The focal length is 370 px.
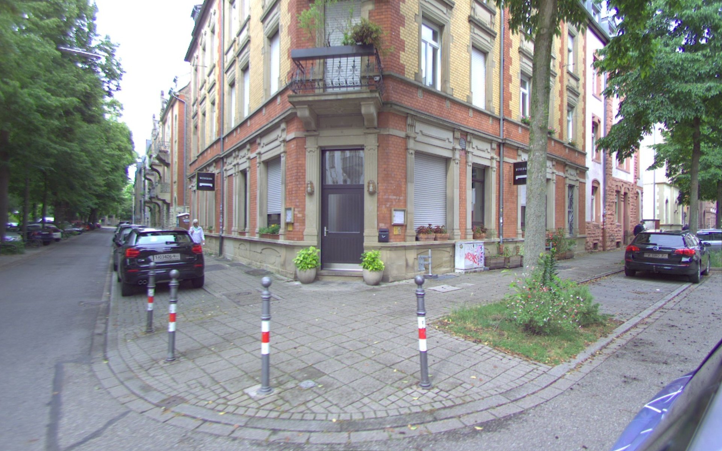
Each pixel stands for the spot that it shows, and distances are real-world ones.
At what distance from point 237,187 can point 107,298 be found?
6.85m

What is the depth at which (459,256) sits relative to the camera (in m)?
11.1

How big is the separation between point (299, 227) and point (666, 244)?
34.6 ft

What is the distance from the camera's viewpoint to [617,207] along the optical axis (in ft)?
73.8

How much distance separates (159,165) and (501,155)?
35.9 meters

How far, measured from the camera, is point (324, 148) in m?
9.89

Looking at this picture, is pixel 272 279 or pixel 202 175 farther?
pixel 202 175

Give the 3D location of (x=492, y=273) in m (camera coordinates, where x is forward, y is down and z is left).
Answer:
(10.89, 1.35, -3.81)

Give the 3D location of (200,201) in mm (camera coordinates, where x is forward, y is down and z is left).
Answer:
(20182, -1275, 8756)

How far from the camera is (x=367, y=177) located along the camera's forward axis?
9440mm

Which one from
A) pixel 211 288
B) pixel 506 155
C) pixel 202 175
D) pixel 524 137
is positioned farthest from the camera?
pixel 202 175

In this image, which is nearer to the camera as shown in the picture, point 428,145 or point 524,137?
point 428,145

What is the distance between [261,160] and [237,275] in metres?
3.65

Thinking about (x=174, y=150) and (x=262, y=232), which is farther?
(x=174, y=150)

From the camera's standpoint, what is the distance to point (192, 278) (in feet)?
30.2

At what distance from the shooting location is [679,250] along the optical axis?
411 inches

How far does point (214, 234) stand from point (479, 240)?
37.6 ft

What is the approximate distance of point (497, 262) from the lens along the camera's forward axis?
40.2 ft

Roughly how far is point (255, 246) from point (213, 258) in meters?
4.19

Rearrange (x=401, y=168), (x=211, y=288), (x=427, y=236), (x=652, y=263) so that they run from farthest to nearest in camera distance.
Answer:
(x=652, y=263) → (x=427, y=236) → (x=401, y=168) → (x=211, y=288)

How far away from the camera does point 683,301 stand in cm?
786

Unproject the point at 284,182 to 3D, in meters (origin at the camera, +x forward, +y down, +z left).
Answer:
(10.34, -1.17, 2.14)

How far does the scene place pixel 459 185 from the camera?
37.5 feet
